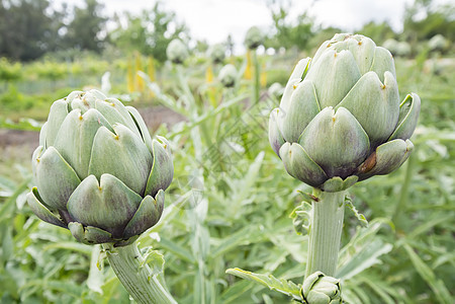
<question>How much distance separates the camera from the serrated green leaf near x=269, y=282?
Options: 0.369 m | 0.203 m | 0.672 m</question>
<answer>0.369 m</answer>
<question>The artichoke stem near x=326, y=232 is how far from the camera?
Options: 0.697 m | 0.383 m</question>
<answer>0.383 m</answer>
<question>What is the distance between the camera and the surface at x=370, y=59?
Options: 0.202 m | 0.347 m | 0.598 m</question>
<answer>0.347 m</answer>
